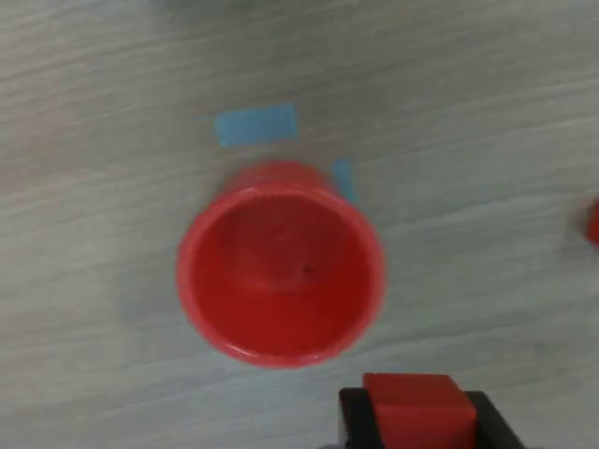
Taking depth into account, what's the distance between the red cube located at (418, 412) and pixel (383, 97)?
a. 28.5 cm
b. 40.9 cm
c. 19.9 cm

c

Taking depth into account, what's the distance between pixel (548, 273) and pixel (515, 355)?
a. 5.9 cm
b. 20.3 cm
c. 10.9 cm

a

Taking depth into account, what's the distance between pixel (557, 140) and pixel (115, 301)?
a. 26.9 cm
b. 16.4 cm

a

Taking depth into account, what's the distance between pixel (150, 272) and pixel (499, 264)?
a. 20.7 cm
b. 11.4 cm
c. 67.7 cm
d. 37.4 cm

a

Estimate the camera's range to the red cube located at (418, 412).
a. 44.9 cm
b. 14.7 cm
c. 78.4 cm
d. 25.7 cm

b

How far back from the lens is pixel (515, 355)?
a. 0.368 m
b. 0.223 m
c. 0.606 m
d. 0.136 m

a

